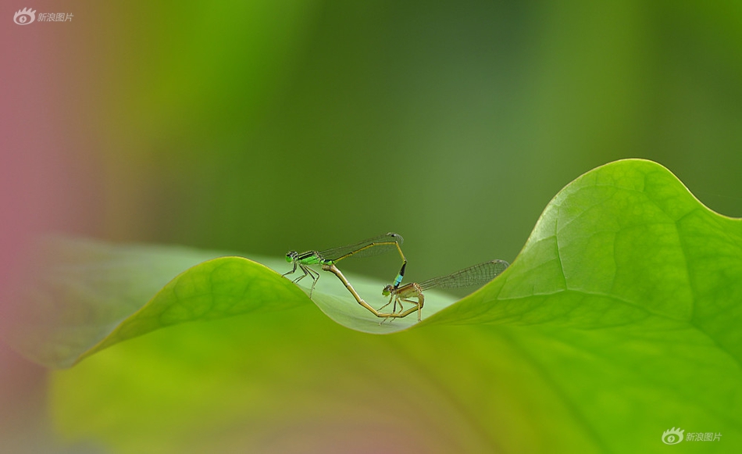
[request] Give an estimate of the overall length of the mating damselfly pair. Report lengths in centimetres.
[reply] 3.8
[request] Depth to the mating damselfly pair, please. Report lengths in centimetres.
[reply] 12.9
